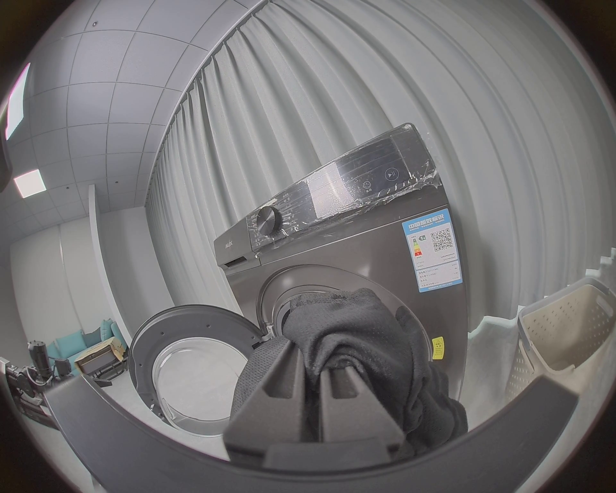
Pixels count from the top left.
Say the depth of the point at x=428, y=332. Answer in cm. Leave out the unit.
22.3

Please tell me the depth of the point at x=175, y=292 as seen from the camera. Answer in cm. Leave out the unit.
262.2

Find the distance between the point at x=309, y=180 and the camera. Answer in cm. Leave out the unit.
27.4

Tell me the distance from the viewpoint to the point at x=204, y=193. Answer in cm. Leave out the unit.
129.5

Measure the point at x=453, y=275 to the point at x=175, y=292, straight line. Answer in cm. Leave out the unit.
378.4

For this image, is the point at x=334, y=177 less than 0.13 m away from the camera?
no

